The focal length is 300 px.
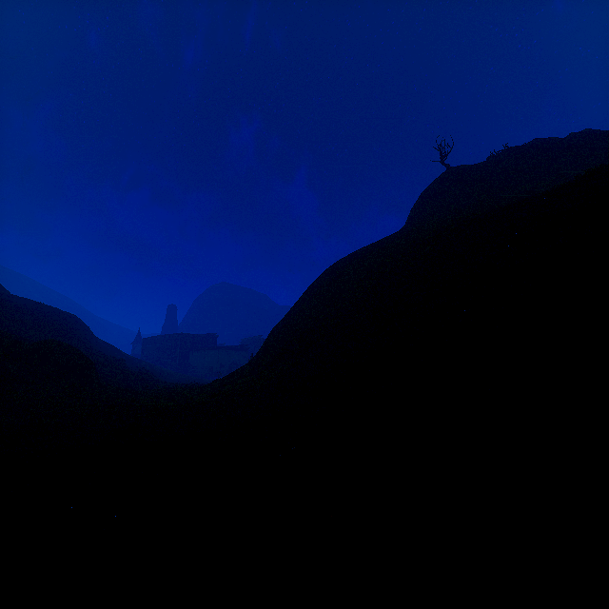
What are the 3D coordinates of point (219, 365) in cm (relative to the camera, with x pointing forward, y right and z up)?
(6988, -1954, -1408)

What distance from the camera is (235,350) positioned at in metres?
74.4

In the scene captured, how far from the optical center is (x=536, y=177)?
925 inches

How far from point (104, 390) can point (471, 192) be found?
103ft

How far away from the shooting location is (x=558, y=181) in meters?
21.7

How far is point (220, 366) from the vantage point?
70062mm

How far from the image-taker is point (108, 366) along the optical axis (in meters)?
32.2

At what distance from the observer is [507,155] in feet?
90.6

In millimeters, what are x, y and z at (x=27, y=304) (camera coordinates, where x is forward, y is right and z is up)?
(36562, -33306, -57)

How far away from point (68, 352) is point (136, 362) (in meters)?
38.9

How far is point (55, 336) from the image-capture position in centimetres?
3316

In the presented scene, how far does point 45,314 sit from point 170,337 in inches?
1622

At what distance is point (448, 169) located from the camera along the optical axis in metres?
30.3

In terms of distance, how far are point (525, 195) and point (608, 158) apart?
9835 millimetres

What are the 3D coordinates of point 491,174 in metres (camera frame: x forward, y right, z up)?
(26.25, 16.12, 11.20)

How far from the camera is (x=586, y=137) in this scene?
85.8 ft

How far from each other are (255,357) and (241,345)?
59.2 meters

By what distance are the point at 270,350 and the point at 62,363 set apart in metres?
12.4
